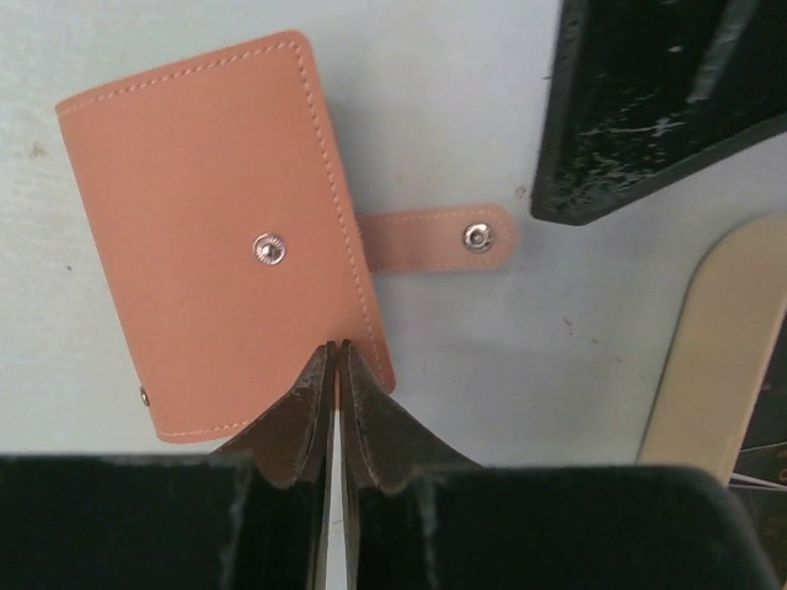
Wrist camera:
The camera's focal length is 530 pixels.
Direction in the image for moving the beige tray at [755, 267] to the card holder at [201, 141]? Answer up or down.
up
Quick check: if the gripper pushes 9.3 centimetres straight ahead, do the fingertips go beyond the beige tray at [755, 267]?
Yes.
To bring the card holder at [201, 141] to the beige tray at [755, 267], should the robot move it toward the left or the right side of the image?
right
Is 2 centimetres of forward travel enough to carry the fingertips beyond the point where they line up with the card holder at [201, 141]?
No.
